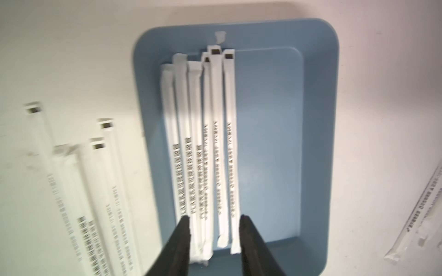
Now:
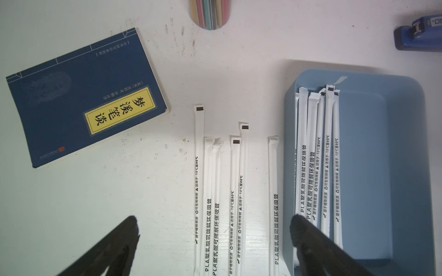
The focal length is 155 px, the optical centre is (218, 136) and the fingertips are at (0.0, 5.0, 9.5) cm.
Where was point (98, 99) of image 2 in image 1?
out of view
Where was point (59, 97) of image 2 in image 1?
out of view
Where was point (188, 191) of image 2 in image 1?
[53, 212]
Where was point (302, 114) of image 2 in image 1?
[181, 94]
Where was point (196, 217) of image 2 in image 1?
[71, 238]
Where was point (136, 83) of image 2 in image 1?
out of view
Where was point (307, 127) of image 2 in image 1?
[190, 113]
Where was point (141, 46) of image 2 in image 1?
out of view
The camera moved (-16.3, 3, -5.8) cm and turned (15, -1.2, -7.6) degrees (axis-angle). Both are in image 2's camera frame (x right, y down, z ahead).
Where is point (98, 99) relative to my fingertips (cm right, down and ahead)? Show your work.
Same point in image 1: out of view, so can't triangulate
Depth ≈ 21.5 cm
Right of the camera ≈ -16.7 cm
Down from the camera ≈ -4.8 cm
Offset = (right, down, depth) − fingertips = (-16.7, -4.8, 21.5) − (0.0, 5.0, 9.5) = (-16.7, -9.8, 12.0) cm
Between the fingers? no
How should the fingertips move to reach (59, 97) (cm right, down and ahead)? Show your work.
Same point in image 1: out of view, so can't triangulate
Depth ≈ 21.2 cm
Right of the camera ≈ -21.8 cm
Down from the camera ≈ -5.0 cm
Offset = (right, down, depth) − fingertips = (-21.8, -5.0, 21.2) − (0.0, 5.0, 9.5) = (-21.8, -10.0, 11.7) cm
Between the fingers? no
